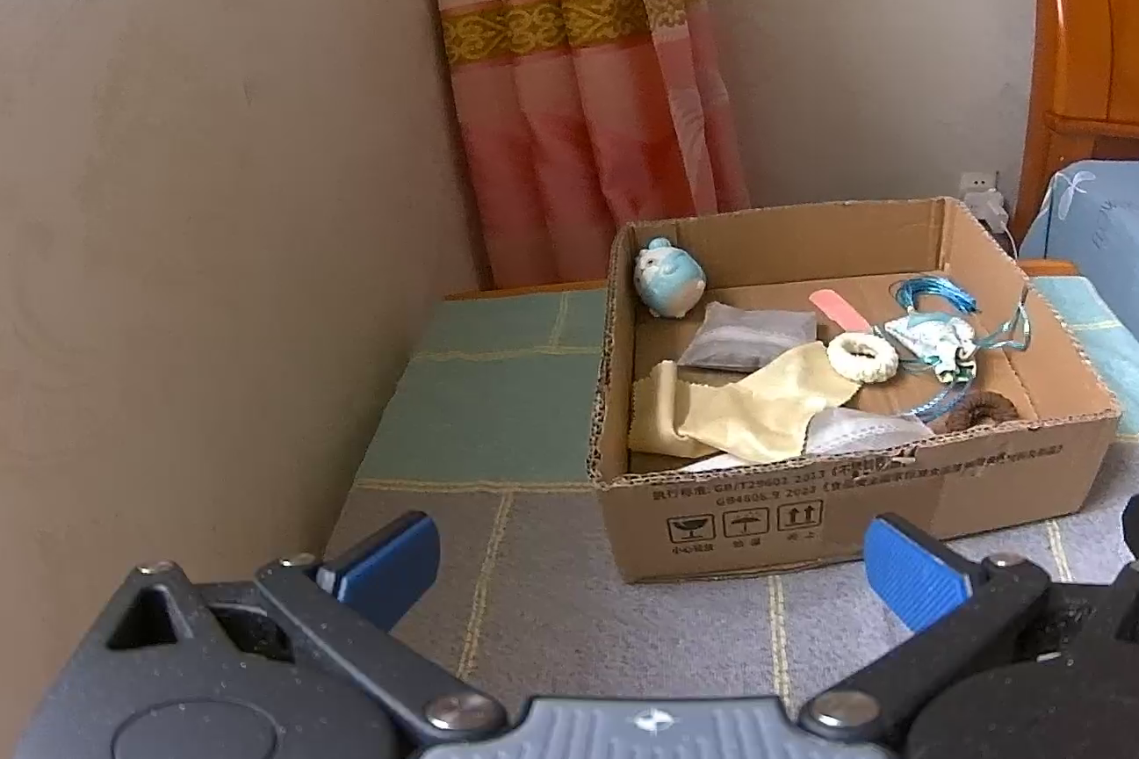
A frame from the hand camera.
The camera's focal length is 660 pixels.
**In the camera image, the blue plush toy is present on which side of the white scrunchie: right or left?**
Left.

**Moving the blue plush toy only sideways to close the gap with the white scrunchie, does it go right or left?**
Right.

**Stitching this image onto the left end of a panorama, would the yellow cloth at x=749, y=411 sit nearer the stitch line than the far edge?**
Yes.

